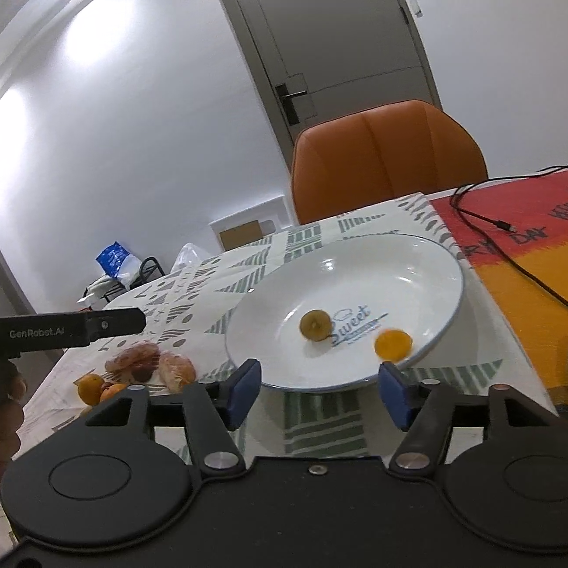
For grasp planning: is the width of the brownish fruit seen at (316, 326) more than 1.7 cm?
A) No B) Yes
B
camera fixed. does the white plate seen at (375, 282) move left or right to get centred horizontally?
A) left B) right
A
